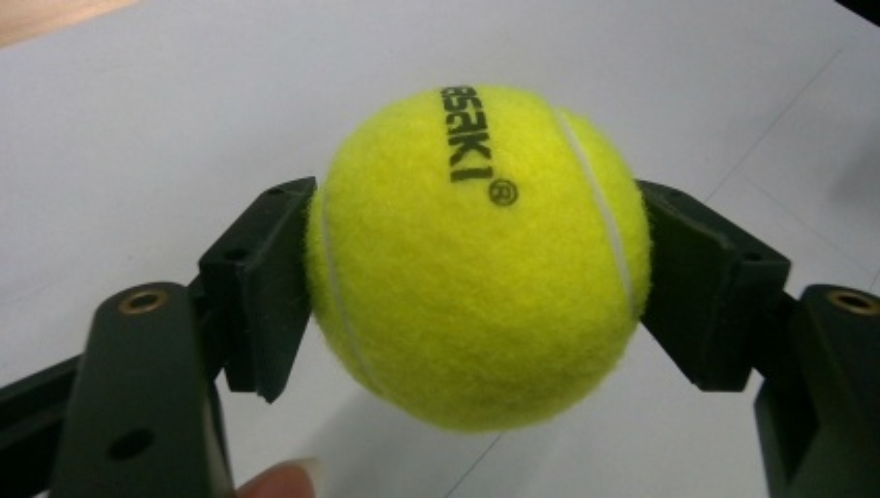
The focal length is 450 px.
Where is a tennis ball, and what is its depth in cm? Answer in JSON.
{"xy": [478, 243], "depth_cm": 7.4}
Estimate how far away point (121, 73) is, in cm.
22.8
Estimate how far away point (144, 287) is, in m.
0.078
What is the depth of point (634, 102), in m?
0.282
